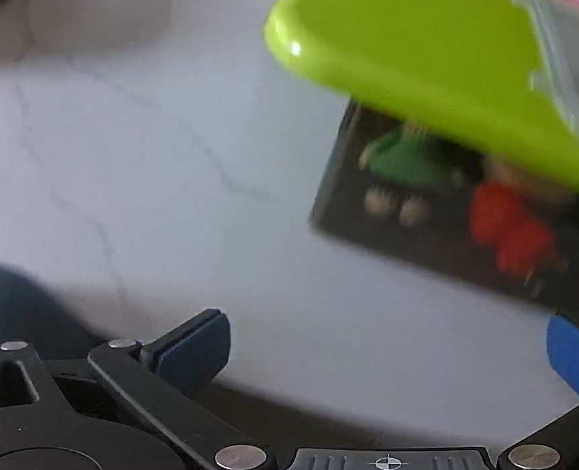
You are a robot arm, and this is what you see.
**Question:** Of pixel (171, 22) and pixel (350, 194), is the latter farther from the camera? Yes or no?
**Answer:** No

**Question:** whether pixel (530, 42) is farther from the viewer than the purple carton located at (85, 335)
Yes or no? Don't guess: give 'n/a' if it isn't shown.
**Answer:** n/a

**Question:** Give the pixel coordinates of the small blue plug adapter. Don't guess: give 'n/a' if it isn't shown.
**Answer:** n/a

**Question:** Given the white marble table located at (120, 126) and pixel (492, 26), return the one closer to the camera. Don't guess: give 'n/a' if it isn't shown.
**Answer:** Pixel (492, 26), by the look of it.

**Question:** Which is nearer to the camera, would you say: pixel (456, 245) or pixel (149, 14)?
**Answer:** Pretty sure it's pixel (456, 245).

